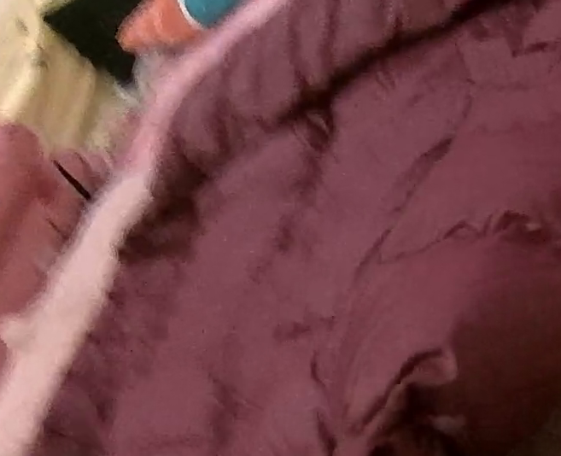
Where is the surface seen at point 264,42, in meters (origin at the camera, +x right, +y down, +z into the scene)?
(-0.014, -0.130, 0.434)

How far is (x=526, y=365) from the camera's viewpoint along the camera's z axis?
111mm

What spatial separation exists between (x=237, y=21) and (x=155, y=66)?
54.6 cm

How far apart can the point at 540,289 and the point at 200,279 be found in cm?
30.4

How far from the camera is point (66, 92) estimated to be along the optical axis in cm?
155.7

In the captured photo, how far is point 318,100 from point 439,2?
11.0 centimetres

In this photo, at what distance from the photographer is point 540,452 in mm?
160

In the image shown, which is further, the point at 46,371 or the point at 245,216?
the point at 46,371

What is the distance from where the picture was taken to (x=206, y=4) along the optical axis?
1188mm

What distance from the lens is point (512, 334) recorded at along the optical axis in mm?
112

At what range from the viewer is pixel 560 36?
219mm

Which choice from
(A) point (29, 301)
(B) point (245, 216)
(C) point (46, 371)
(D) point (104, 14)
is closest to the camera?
(B) point (245, 216)

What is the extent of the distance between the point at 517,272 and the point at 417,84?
214mm

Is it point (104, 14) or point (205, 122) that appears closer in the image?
point (205, 122)

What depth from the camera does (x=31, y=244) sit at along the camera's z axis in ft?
3.193

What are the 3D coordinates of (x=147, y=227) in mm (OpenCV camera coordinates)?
(-108, -2, 509)

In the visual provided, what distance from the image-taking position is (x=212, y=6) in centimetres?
118.4

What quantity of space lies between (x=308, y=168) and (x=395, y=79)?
0.072 metres

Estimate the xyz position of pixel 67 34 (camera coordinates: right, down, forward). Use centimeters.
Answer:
(-58.9, -53.2, 161.3)

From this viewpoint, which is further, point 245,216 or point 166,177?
point 166,177

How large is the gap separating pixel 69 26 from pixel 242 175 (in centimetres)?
139.8

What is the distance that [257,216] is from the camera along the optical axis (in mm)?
380

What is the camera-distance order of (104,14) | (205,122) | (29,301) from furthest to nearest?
(104,14) > (29,301) > (205,122)
